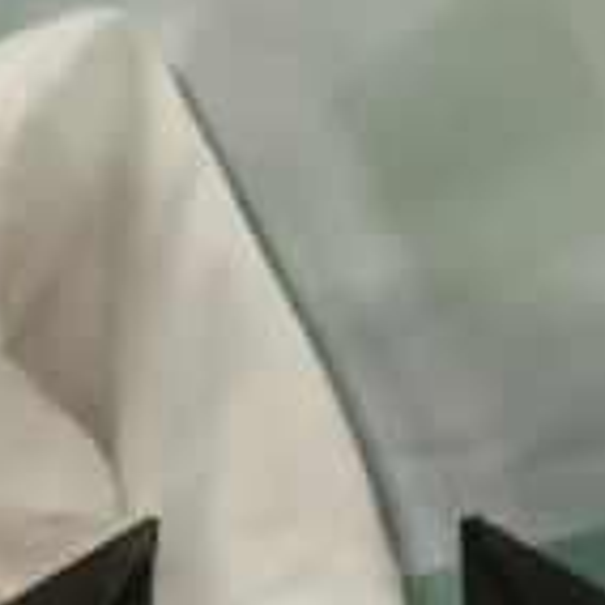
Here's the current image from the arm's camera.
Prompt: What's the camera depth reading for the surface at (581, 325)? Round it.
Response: ~6 in

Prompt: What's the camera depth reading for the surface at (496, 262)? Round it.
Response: ~6 in

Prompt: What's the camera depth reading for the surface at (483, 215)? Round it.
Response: ~6 in

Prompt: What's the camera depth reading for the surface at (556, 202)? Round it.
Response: ~6 in

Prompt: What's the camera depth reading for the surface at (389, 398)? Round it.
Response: ~7 in

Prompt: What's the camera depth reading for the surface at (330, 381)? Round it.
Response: ~7 in

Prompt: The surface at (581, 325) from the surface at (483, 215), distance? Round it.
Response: ~1 in

